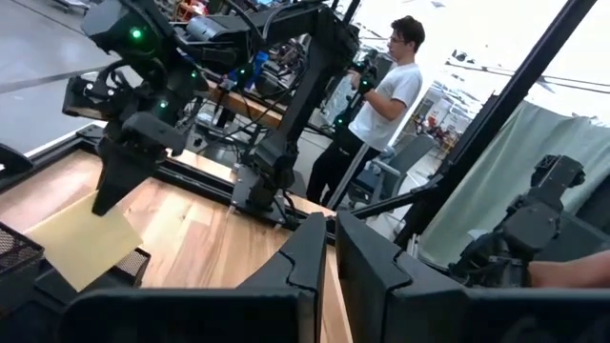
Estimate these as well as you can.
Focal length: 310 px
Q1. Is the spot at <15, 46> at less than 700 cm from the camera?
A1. yes

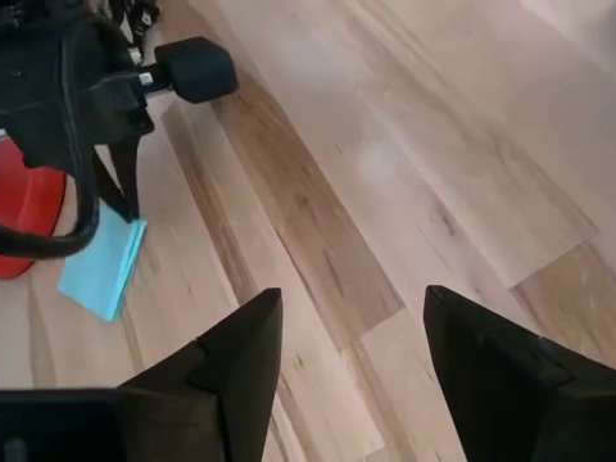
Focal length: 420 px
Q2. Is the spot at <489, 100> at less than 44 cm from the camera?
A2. yes

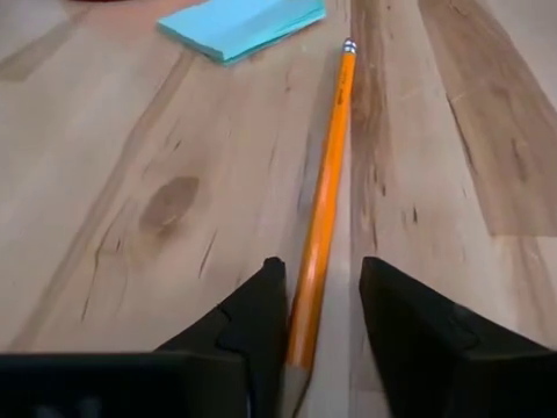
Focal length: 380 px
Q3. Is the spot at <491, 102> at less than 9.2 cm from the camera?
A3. no

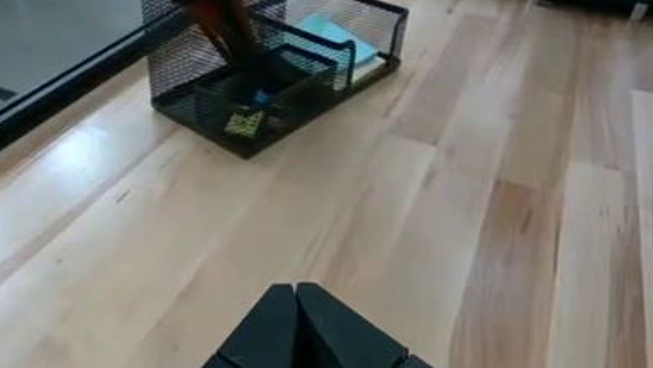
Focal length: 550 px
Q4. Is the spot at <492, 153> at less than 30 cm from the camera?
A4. no

